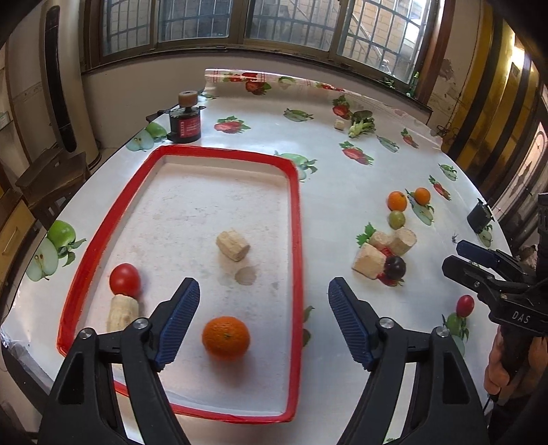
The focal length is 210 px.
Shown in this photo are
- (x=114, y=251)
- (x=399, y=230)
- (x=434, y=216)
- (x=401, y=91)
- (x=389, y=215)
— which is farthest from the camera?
(x=401, y=91)

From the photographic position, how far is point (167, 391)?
0.386 feet

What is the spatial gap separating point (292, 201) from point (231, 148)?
164mm

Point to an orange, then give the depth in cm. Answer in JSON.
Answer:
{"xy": [226, 337], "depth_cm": 13.2}

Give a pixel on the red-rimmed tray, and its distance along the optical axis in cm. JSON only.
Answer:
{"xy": [296, 219], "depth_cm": 22.5}

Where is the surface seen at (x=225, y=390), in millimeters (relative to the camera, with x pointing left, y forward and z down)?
(30, 129, 132)

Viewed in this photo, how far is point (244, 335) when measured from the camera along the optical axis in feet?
0.457

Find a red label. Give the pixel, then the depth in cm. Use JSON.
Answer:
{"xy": [185, 125], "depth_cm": 31.8}

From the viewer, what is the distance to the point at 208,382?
13.1 cm

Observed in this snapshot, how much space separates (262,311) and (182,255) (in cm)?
9.7

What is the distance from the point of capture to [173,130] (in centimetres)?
32.5

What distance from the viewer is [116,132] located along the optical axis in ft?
4.782

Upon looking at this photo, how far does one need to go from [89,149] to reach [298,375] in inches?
84.07

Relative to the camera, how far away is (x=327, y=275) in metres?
0.213

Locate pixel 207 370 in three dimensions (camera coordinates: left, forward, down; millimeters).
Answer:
(45, 138, 118)

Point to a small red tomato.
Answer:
(465, 305)

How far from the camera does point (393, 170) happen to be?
0.390m

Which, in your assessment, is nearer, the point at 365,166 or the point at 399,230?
the point at 399,230

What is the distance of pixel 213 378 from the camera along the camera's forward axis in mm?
134

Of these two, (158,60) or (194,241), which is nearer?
(194,241)

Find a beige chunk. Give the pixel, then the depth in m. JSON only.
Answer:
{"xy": [233, 245], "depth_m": 0.195}

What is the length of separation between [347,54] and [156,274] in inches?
64.28
